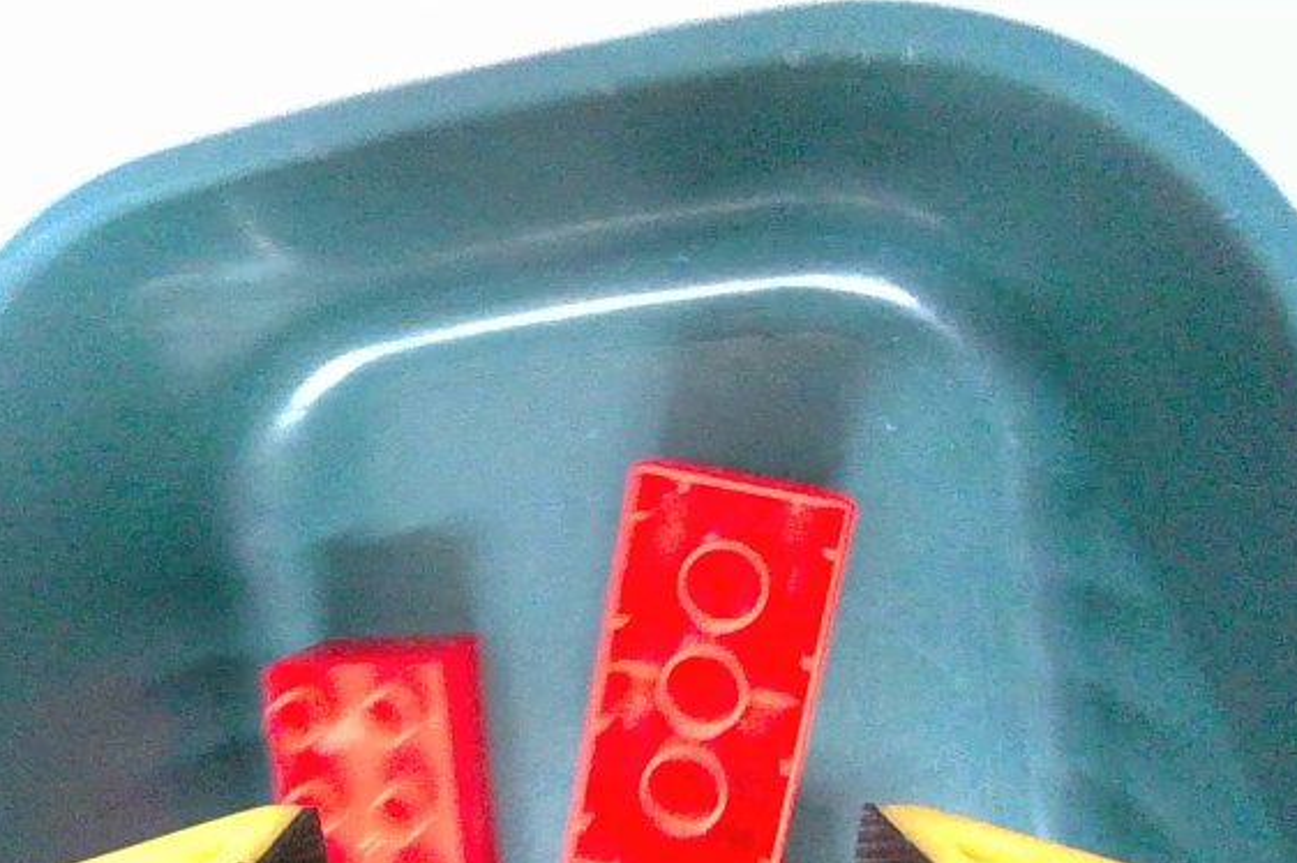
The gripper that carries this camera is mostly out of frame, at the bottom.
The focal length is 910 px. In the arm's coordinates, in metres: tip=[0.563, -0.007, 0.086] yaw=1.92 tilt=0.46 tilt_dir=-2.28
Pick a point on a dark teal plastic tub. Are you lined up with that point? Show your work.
Dark teal plastic tub: at (326, 372)
Spot straight below the gripper: (659, 729)
Gap right in the picture ≈ -0.061 m
Gap up in the picture ≈ 0.055 m
Picture right, in the arm's axes = (cos(yaw), sin(yaw)) = (cos(1.92), sin(1.92)) = (-0.342, 0.940)
Picture up, in the arm's axes = (-sin(yaw), cos(yaw)) = (-0.940, -0.342)
Move = gap right · picture right + gap up · picture up = -0.061 · (-0.342, 0.940) + 0.055 · (-0.940, -0.342) = (-0.031, -0.076) m
New position = tip + move = (0.563, -0.007) + (-0.031, -0.076) = (0.532, -0.083) m
Length of the move = √((-0.031)² + (-0.076)²) = 0.082 m
Lined up (within 0.02 m)? 0.082 ≥ 0.02, so no
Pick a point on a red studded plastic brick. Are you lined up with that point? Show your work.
Red studded plastic brick: at (728, 573)
Spot straight below the gripper: (659, 729)
Gap right in the picture ≈ 0.011 m
Gap up in the picture ≈ 0.024 m
Picture right, in the arm's axes = (cos(yaw), sin(yaw)) = (cos(1.92), sin(1.92)) = (-0.342, 0.940)
Picture up, in the arm's axes = (-sin(yaw), cos(yaw)) = (-0.940, -0.342)
Move = gap right · picture right + gap up · picture up = 0.011 · (-0.342, 0.940) + 0.024 · (-0.940, -0.342) = (-0.026, 0.002) m
New position = tip + move = (0.563, -0.007) + (-0.026, 0.002) = (0.537, -0.005) m
Length of the move = √((-0.026)² + 0.002²) = 0.026 m
Lined up (within 0.02 m)? 0.026 ≥ 0.02, so no
